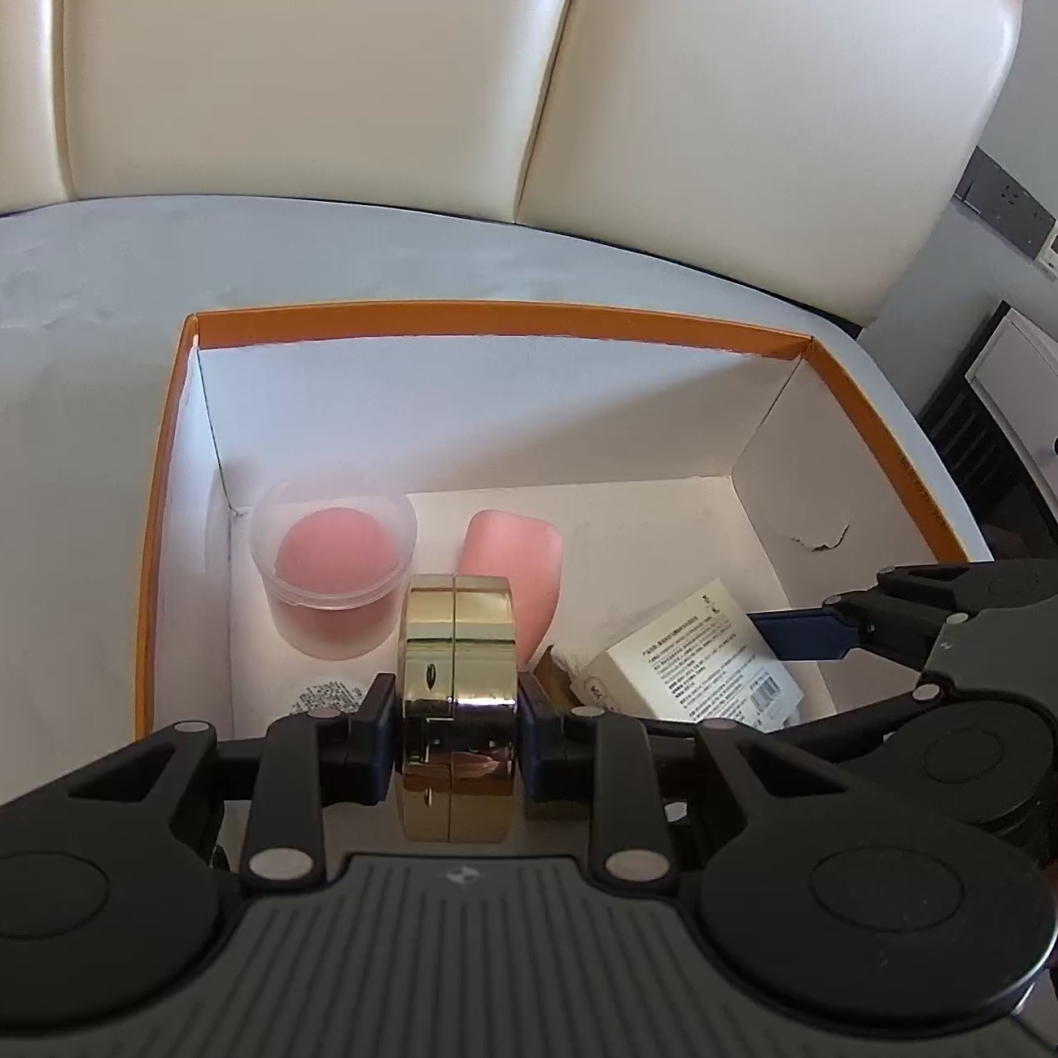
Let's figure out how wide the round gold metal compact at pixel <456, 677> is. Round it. roughly 2 centimetres
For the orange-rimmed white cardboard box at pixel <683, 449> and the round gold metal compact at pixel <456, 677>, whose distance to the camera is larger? My answer is the orange-rimmed white cardboard box.
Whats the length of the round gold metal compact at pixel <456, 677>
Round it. Best guess, 6 centimetres.
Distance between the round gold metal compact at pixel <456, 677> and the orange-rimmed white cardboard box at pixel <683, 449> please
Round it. About 24 centimetres, straight-line.
